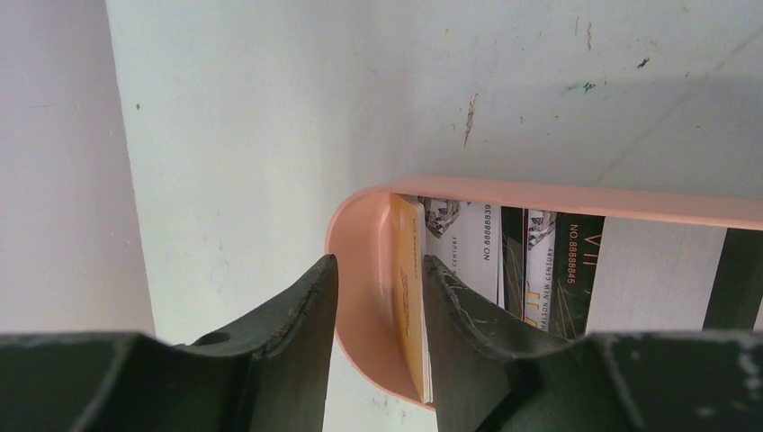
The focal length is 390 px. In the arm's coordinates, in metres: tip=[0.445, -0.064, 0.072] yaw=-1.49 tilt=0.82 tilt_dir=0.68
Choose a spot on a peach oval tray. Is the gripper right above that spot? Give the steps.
Peach oval tray: pixel (358, 236)
Where the gripper would land: (410, 246)
Gap right in the image ~ -0.027 m
Gap up in the image ~ 0.000 m
Image right, in the arm's axes = (cos(yaw), sin(yaw)) = (cos(-1.49), sin(-1.49)) = (0.081, -0.997)
Image up, in the arm's axes = (-sin(yaw), cos(yaw)) = (0.997, 0.081)
Move = gap right * image right + gap up * image up = -0.027 * (0.081, -0.997) + 0.000 * (0.997, 0.081) = (-0.002, 0.027) m
Goal = tip + move = (0.445, -0.064) + (-0.002, 0.027) = (0.443, -0.037) m
Distance to move = sqrt((-0.002)**2 + 0.027**2) = 0.027 m
Lined up (within 0.02 m)? 0.027 >= 0.02, so no
